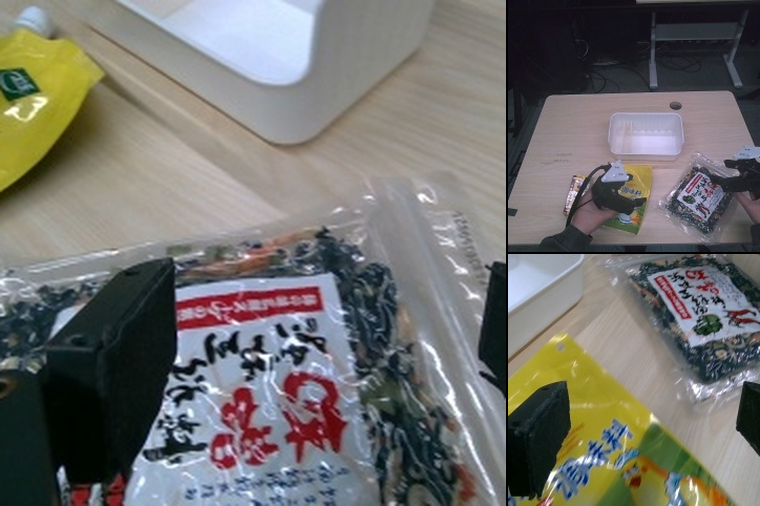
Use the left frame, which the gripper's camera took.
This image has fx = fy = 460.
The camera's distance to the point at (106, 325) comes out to seven centimetres.
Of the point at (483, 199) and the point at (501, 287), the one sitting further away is the point at (483, 199).
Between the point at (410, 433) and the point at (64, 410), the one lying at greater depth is the point at (410, 433).
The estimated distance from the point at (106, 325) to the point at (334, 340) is twelve centimetres.
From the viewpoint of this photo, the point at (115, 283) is nine centimetres away.
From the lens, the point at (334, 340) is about seventeen centimetres away.
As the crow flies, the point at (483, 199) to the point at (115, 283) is nineteen centimetres.
